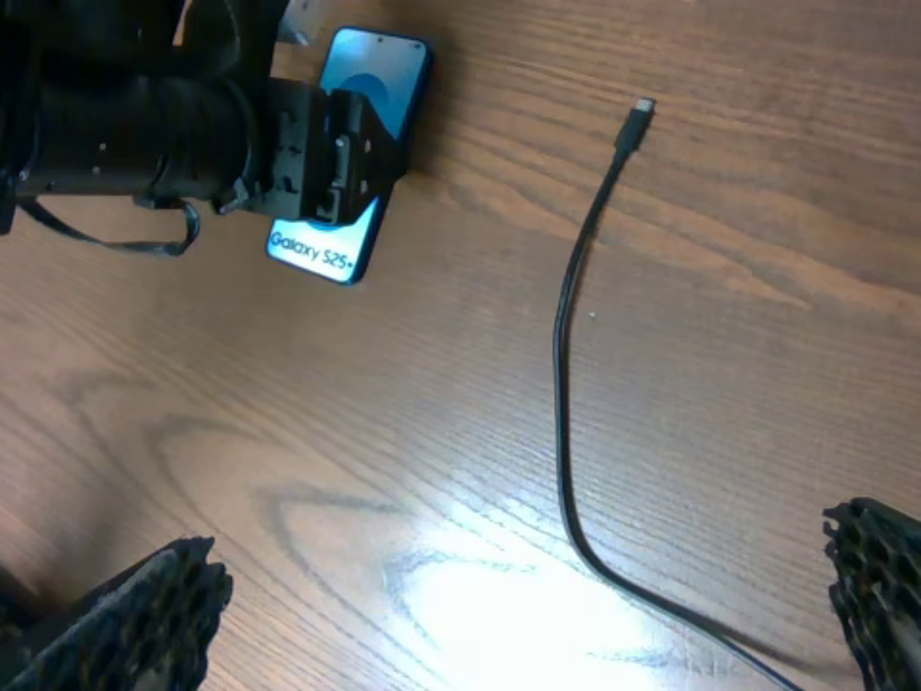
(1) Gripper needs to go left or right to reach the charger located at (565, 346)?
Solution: right
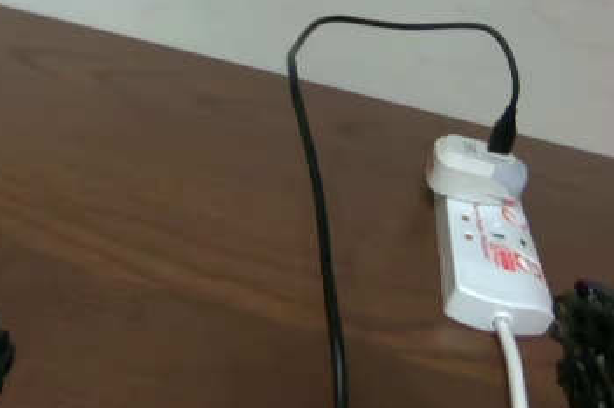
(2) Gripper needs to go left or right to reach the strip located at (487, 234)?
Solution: right
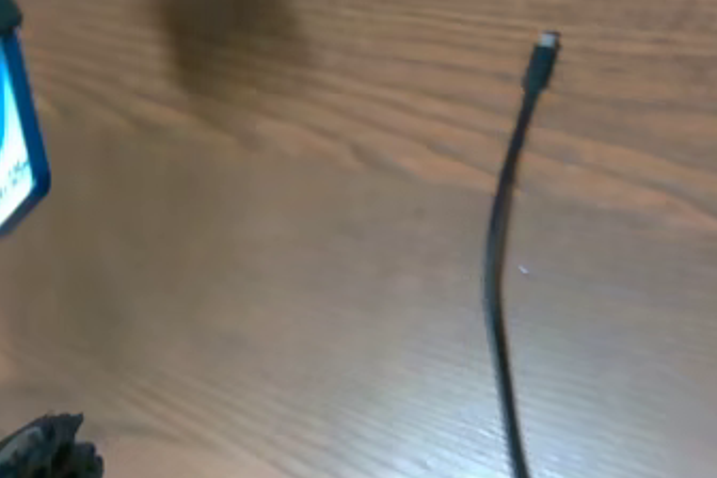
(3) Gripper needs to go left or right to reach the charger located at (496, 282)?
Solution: right
